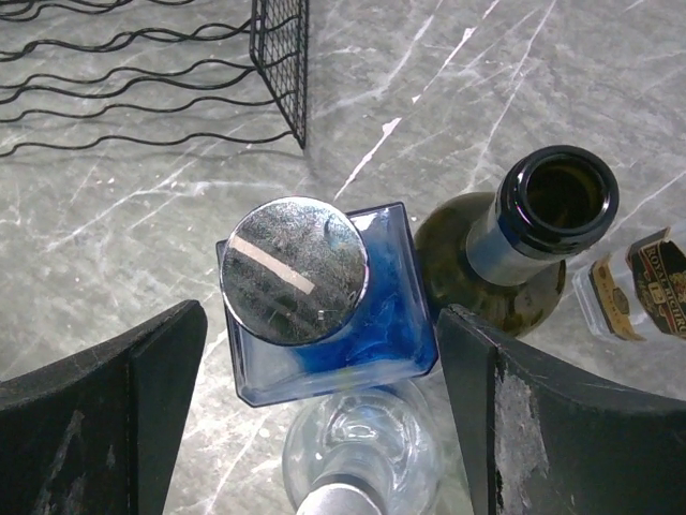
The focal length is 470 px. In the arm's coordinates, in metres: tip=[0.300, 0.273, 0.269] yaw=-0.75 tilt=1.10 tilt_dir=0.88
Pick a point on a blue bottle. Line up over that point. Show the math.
Blue bottle: at (328, 321)
Where the gripper would land: (320, 313)
Offset right in the picture ≈ 0.009 m
Offset up in the picture ≈ -0.007 m
Picture right, in the arm's axes = (cos(yaw), sin(yaw)) = (cos(-0.75), sin(-0.75)) = (0.732, -0.682)
Picture up, in the arm's axes = (-sin(yaw), cos(yaw)) = (0.682, 0.732)
Move = offset right × picture right + offset up × picture up = 0.009 × (0.732, -0.682) + (-0.007) × (0.682, 0.732) = (0.002, -0.011) m
New position = tip + move = (0.300, 0.273) + (0.002, -0.011) = (0.302, 0.262) m
Distance to move = √(0.002² + (-0.011)²) = 0.011 m
Already lined up (within 0.02 m)? 0.011 < 0.02, so yes
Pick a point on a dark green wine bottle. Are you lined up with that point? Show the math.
Dark green wine bottle: at (498, 238)
Where the gripper would land: (320, 313)
Offset right in the picture ≈ 0.054 m
Offset up in the picture ≈ 0.020 m
Picture right, in the arm's axes = (cos(yaw), sin(yaw)) = (cos(-0.75), sin(-0.75)) = (0.732, -0.682)
Picture up, in the arm's axes = (-sin(yaw), cos(yaw)) = (0.682, 0.732)
Move = offset right × picture right + offset up × picture up = 0.054 × (0.732, -0.682) + 0.020 × (0.682, 0.732) = (0.053, -0.022) m
New position = tip + move = (0.300, 0.273) + (0.053, -0.022) = (0.353, 0.251) m
Distance to move = √(0.053² + (-0.022)²) = 0.057 m
Lined up (within 0.02 m)? 0.057 ≥ 0.02, so no
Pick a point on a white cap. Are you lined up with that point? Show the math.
White cap: at (344, 494)
Where the gripper would land: (320, 313)
Offset right in the picture ≈ 0.004 m
Offset up in the picture ≈ -0.061 m
Picture right, in the arm's axes = (cos(yaw), sin(yaw)) = (cos(-0.75), sin(-0.75)) = (0.732, -0.682)
Picture up, in the arm's axes = (-sin(yaw), cos(yaw)) = (0.682, 0.732)
Move = offset right × picture right + offset up × picture up = 0.004 × (0.732, -0.682) + (-0.061) × (0.682, 0.732) = (-0.039, -0.047) m
New position = tip + move = (0.300, 0.273) + (-0.039, -0.047) = (0.261, 0.226) m
Distance to move = √((-0.039)² + (-0.047)²) = 0.061 m
Lined up (within 0.02 m)? 0.061 ≥ 0.02, so no
